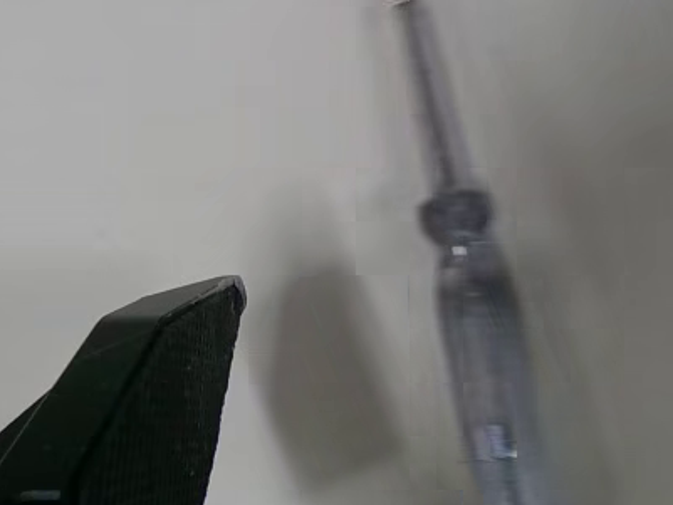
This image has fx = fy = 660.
From where the picture was taken, the spot at (363, 239) is about 4.8 inches away.
From the lens, the spot at (564, 51) is about 4.9 inches away.
In this image, the depth of the spot at (564, 22) is roughly 4.9 inches.
